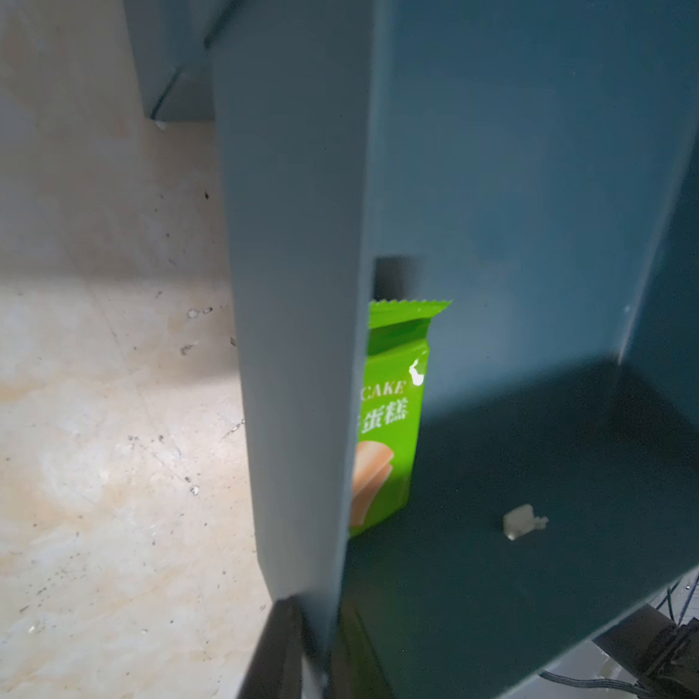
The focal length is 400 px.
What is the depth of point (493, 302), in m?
0.131
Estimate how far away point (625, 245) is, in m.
0.145
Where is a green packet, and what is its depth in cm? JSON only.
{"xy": [401, 319], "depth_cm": 9.9}
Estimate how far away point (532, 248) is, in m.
0.130
